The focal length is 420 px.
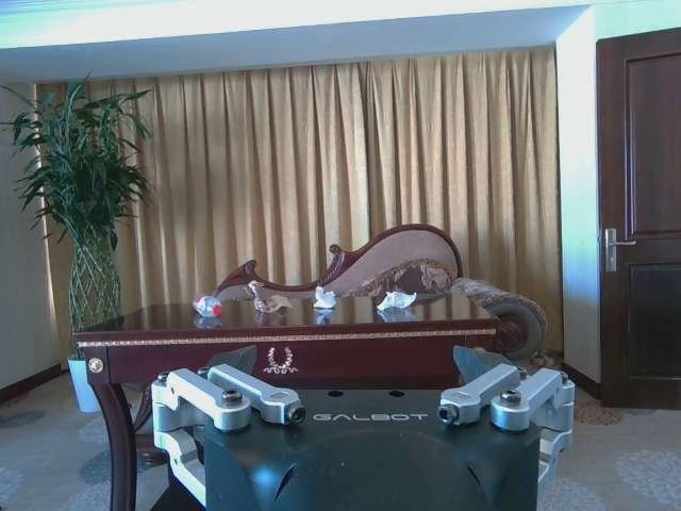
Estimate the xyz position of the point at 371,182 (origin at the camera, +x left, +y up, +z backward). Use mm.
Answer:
(-277, 592, -3267)

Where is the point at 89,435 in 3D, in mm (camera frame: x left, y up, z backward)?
(1373, -990, -2298)

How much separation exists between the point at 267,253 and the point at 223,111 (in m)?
1.17

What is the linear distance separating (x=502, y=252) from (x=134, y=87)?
3181 millimetres

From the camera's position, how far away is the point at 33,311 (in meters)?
3.19

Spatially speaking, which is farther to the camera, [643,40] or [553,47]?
[553,47]

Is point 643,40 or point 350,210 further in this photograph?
point 350,210

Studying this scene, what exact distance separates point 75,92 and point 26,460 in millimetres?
2061

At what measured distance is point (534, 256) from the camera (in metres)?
3.25

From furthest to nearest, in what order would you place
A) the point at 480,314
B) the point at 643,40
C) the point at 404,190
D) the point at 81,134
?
the point at 404,190
the point at 81,134
the point at 643,40
the point at 480,314

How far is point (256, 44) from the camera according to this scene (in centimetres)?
265.4

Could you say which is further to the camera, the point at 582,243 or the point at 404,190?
the point at 404,190

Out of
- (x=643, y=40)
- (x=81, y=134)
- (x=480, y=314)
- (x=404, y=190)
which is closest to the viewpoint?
(x=480, y=314)

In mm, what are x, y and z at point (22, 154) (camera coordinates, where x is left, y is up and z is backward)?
(2397, 790, -3154)

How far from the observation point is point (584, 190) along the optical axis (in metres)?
2.48

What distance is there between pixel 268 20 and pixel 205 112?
109.1 centimetres

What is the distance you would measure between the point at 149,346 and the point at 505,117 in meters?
3.03

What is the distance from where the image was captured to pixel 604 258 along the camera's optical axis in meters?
2.29

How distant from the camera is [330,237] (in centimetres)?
326.7

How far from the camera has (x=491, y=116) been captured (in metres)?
3.22

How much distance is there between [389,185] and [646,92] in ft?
5.42

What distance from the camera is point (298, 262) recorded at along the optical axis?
10.826 ft

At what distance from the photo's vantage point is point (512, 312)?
1.83 meters
